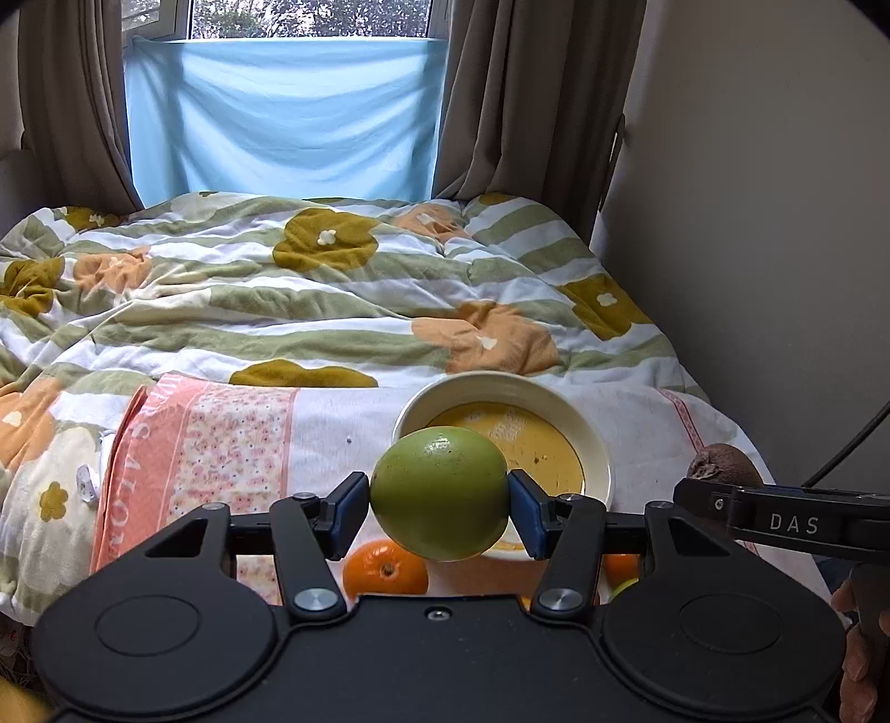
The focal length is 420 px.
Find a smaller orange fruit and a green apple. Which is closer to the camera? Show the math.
Smaller orange fruit: pixel (381, 565), depth ~ 25.2 cm
Green apple: pixel (440, 498), depth ~ 12.9 cm
Compare the depths: 12.9 < 25.2
Closer: green apple
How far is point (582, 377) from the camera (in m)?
0.753
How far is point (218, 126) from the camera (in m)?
1.095
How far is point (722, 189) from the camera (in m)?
0.805
